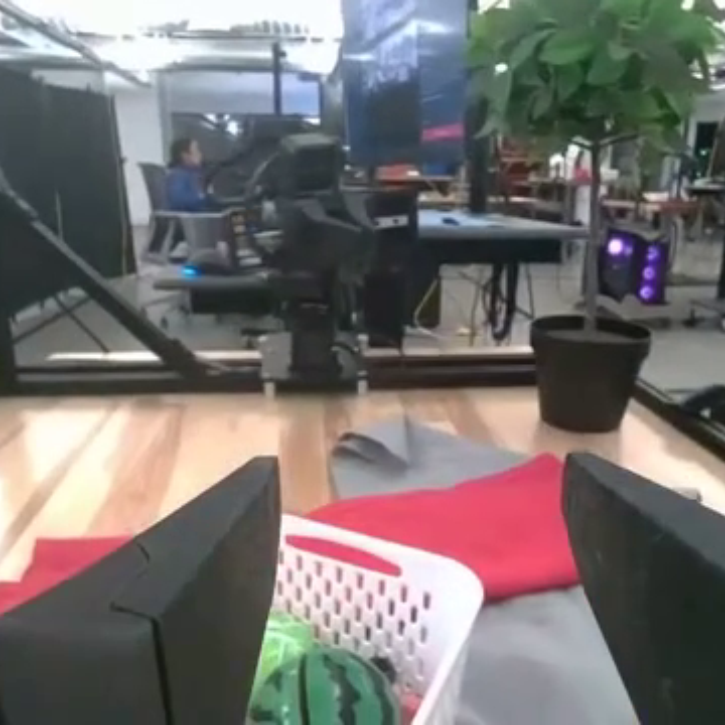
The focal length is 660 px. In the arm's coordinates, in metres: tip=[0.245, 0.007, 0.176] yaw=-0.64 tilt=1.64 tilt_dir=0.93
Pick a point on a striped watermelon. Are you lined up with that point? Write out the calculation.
Striped watermelon: at (329, 687)
Where the gripper would land, going straight down: below the picture
Error right in the picture ≈ -0.015 m
Error up in the picture ≈ 0.104 m
Picture right, in the arm's axes = (cos(yaw), sin(yaw)) = (cos(-0.64), sin(-0.64)) = (0.802, -0.597)
Picture up, in the arm's axes = (-sin(yaw), cos(yaw)) = (0.597, 0.802)
Move = error right × picture right + error up × picture up = -0.015 × (0.802, -0.597) + 0.104 × (0.597, 0.802) = (0.050, 0.092) m
Goal = tip + move = (0.245, 0.007) + (0.050, 0.092) = (0.295, 0.099) m
Distance to move = √(0.050² + 0.092²) = 0.105 m
Lined up (within 0.02 m)? 0.105 ≥ 0.02, so no
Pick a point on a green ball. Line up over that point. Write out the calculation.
Green ball: at (288, 633)
Where the gripper would land, going straight down: below the picture
Error right in the picture ≈ -0.034 m
Error up in the picture ≈ 0.138 m
Picture right, in the arm's axes = (cos(yaw), sin(yaw)) = (cos(-0.64), sin(-0.64)) = (0.802, -0.597)
Picture up, in the arm's axes = (-sin(yaw), cos(yaw)) = (0.597, 0.802)
Move = error right × picture right + error up × picture up = -0.034 × (0.802, -0.597) + 0.138 × (0.597, 0.802) = (0.055, 0.131) m
Goal = tip + move = (0.245, 0.007) + (0.055, 0.131) = (0.300, 0.138) m
Distance to move = √(0.055² + 0.131²) = 0.142 m
Lined up to begin with (within 0.02 m)? 0.142 ≥ 0.02, so no
